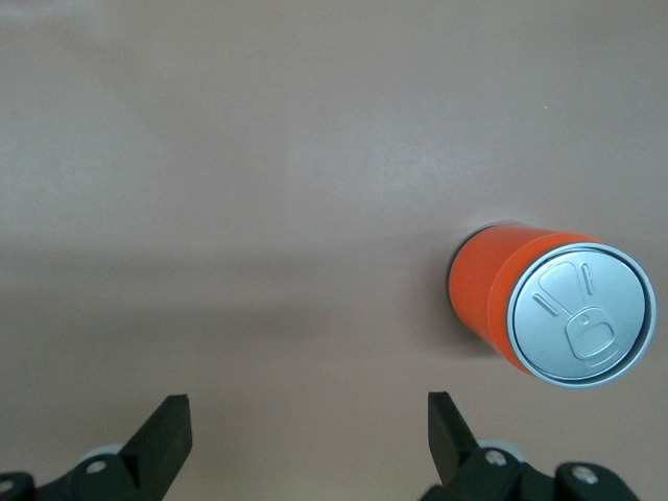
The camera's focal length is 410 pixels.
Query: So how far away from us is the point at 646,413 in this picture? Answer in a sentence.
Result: It's about 662 mm away.
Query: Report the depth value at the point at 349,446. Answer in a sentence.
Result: The camera is 670 mm from the point at 349,446.
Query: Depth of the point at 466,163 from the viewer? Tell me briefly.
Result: About 609 mm from the camera.
